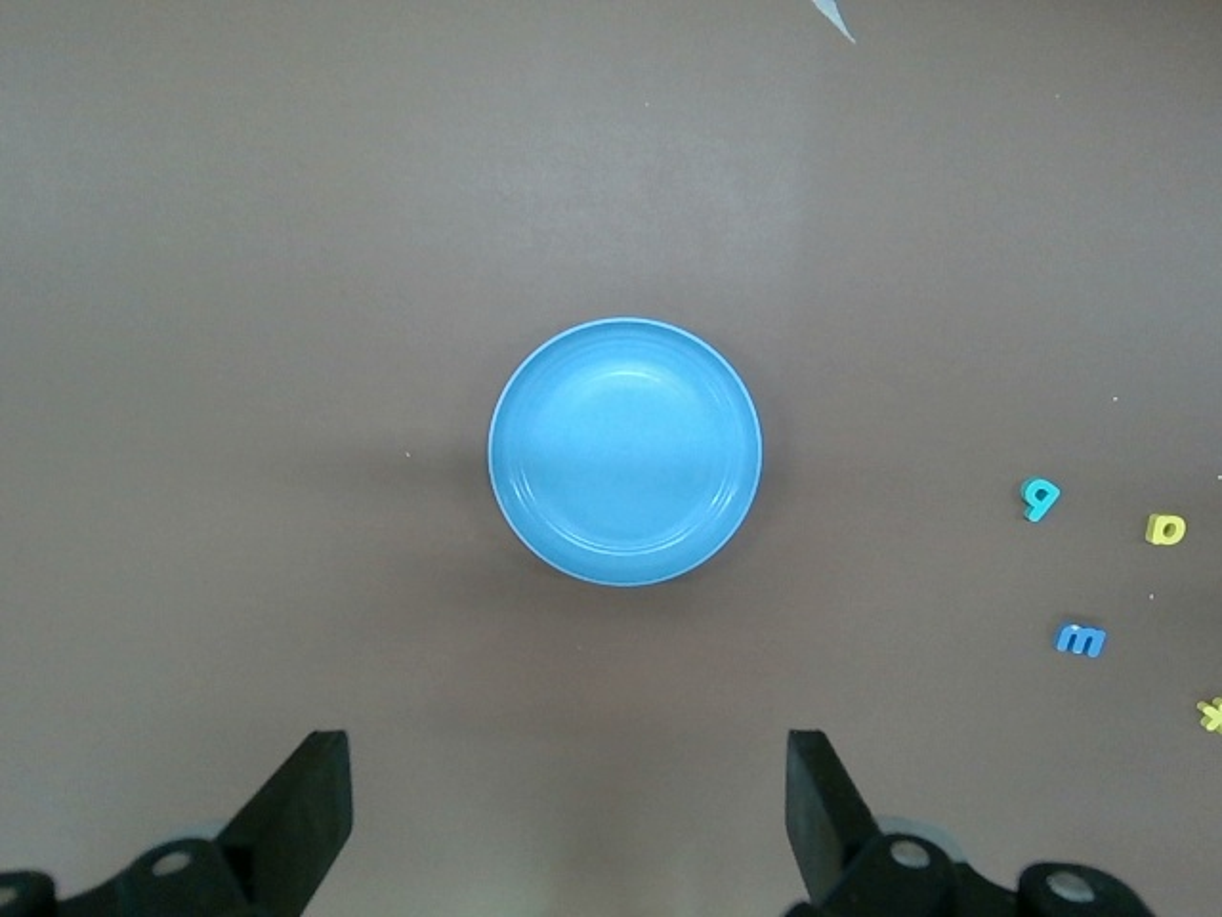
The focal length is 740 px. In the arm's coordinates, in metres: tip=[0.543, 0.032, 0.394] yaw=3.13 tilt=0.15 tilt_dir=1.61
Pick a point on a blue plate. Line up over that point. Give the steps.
Blue plate: at (625, 444)
Spot straight below the gripper: (598, 424)
Offset right in the picture ≈ 0.019 m
Offset up in the picture ≈ -0.015 m
Picture right, in the arm's axes = (cos(yaw), sin(yaw)) = (cos(3.13), sin(3.13)) = (-1.000, 0.012)
Picture up, in the arm's axes = (-sin(yaw), cos(yaw)) = (-0.012, -1.000)
Move = offset right · picture right + offset up · picture up = 0.019 · (-1.000, 0.012) + (-0.015) · (-0.012, -1.000) = (-0.019, 0.015) m
New position = tip + move = (0.543, 0.032) + (-0.019, 0.015) = (0.524, 0.047) m
Distance to move = √((-0.019)² + 0.015²) = 0.024 m
Already lined up (within 0.02 m)? 0.024 ≥ 0.02, so no
